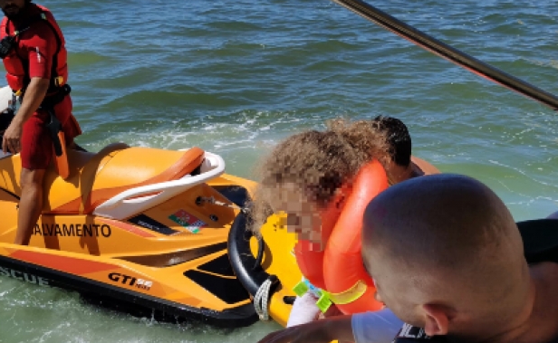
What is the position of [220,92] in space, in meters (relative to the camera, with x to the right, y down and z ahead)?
(-0.75, -1.02, 8.05)

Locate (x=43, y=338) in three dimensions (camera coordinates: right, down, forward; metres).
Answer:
(-1.34, 0.94, 3.56)

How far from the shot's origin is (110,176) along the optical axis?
360 cm

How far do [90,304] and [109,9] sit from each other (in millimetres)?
11773

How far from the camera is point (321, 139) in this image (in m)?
1.94

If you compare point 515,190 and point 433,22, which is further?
point 433,22

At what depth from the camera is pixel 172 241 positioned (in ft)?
11.7

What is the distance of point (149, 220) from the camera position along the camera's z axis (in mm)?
3674

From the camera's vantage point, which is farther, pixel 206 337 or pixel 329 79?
pixel 329 79

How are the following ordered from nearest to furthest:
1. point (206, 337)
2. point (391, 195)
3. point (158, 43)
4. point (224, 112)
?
1. point (391, 195)
2. point (206, 337)
3. point (224, 112)
4. point (158, 43)

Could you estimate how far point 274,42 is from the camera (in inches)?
427

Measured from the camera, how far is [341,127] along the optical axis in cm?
213

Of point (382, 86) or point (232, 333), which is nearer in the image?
point (232, 333)

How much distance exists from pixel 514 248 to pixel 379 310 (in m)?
0.83

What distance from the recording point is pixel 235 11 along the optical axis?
45.7 feet

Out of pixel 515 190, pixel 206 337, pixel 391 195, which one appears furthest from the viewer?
pixel 515 190

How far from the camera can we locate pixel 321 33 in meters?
11.3

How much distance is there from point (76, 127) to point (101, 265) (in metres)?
1.00

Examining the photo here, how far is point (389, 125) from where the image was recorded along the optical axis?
2.68m

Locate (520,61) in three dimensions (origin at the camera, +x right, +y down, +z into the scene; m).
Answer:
(3.35, -1.53, 8.78)

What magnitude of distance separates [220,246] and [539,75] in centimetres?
612

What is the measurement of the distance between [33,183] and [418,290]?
297cm

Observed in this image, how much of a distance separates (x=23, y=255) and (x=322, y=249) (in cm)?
231
